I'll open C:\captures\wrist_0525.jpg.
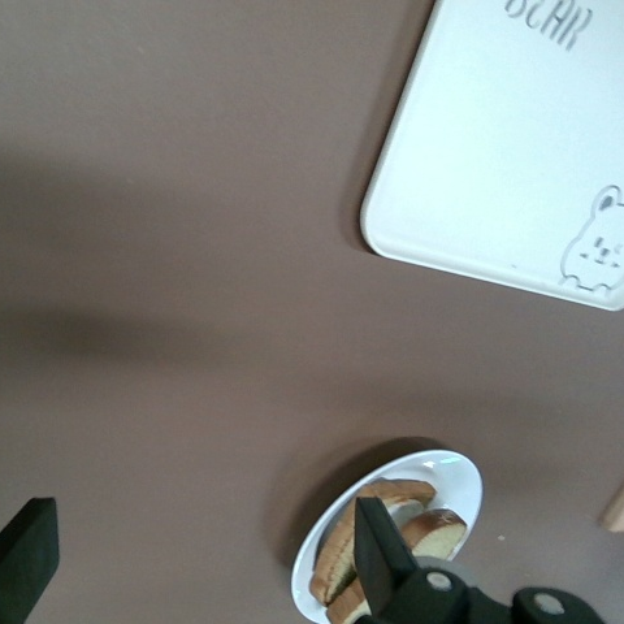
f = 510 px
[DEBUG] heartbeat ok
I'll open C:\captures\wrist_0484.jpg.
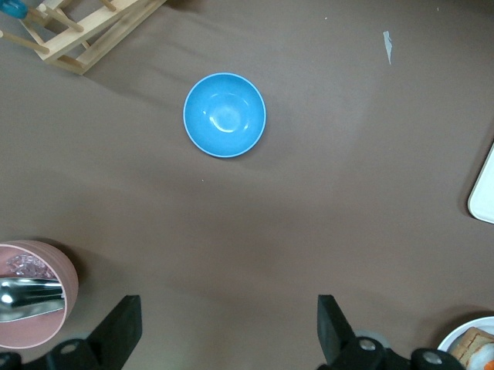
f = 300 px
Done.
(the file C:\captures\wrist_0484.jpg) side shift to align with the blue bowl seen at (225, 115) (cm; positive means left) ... 3
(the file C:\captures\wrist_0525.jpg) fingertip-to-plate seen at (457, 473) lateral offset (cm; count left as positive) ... -22
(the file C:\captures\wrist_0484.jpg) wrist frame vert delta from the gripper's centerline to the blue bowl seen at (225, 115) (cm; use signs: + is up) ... 16
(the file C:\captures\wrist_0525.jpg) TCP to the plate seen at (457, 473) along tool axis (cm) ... 32
